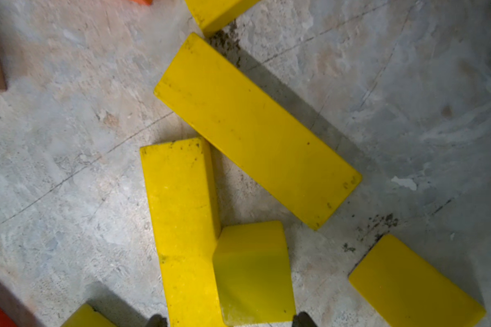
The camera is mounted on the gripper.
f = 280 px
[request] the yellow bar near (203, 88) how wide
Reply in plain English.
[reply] The yellow bar near (203, 88): about 2.8 cm.
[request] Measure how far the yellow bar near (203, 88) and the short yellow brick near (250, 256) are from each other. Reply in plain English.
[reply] Roughly 6.6 cm in a straight line.
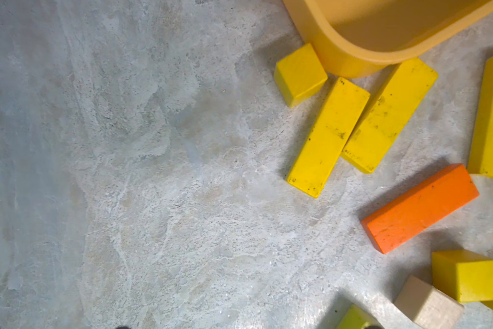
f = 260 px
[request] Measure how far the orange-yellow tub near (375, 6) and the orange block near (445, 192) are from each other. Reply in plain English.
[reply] Roughly 15.4 cm in a straight line.
